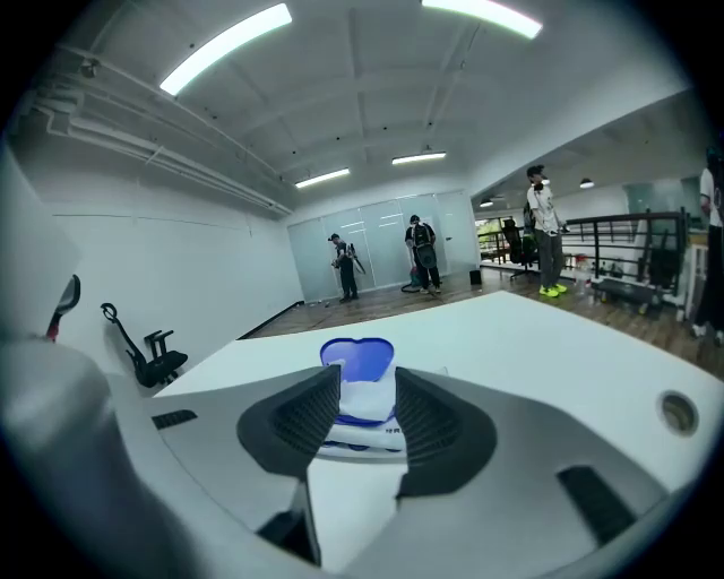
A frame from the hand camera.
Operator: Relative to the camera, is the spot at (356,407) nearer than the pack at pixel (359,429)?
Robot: no
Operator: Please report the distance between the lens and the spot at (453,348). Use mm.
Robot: Maybe 265 millimetres.
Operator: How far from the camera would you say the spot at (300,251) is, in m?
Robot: 4.610 metres, roughly.
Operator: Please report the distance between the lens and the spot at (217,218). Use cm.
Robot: Close to 238.1 centimetres.
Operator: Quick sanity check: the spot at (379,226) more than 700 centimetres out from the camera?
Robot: no
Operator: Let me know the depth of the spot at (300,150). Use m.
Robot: The spot at (300,150) sits about 3.053 metres away.
